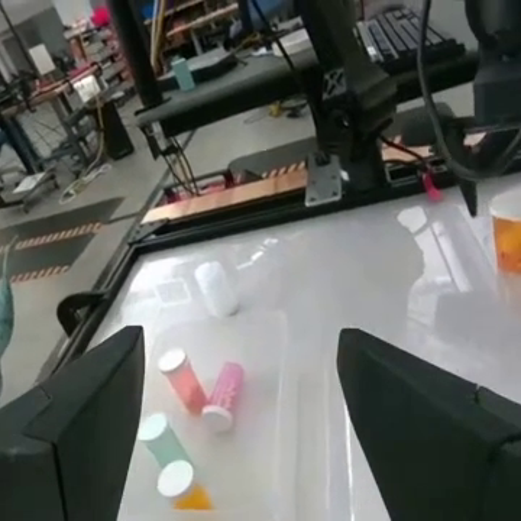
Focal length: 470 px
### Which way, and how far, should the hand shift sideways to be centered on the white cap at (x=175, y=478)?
Left 2.7 cm.

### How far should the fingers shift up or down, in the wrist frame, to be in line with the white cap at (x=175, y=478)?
Down 18.4 cm.

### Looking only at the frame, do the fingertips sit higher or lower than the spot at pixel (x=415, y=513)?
Higher.

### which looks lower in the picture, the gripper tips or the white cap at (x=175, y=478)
The white cap at (x=175, y=478).

